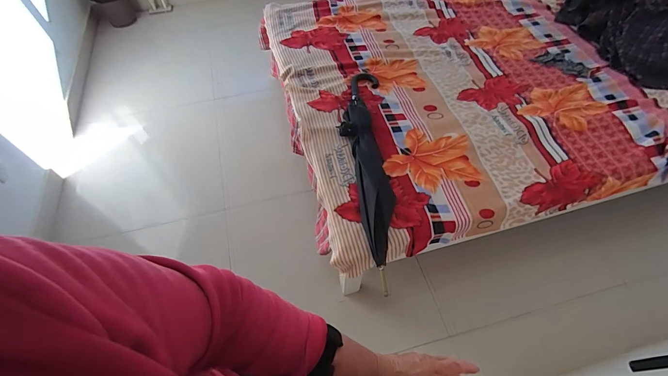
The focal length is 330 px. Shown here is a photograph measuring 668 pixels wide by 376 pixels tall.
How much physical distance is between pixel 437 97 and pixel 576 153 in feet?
1.720

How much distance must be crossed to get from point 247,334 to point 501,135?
114.7cm

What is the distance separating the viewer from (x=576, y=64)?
1.394m

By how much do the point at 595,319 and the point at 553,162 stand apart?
590 millimetres

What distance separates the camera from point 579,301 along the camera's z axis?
4.197 feet

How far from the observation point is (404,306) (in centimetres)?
153.4

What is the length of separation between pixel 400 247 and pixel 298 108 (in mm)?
659

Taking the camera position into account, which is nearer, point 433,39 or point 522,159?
point 522,159

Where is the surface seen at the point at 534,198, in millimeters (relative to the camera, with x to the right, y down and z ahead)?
(647, 34, 1075)

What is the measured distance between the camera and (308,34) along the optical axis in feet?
4.840

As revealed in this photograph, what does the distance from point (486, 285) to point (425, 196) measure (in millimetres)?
676

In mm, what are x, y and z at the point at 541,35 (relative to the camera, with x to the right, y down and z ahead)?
(935, -688, 1502)

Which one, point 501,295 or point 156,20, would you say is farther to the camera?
point 156,20

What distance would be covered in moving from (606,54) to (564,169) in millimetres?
685

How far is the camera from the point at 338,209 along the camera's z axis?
3.503ft

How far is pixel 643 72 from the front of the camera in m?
1.341

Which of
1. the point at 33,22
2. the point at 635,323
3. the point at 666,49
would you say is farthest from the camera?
the point at 33,22

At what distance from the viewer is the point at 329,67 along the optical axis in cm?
139.4

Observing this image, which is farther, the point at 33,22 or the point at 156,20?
the point at 156,20

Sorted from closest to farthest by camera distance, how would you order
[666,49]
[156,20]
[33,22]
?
[666,49]
[33,22]
[156,20]

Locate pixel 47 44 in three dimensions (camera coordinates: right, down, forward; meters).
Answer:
(-1.367, -0.684, 1.589)

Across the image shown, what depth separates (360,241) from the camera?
3.287 feet

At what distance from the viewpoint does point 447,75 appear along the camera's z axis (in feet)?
4.503
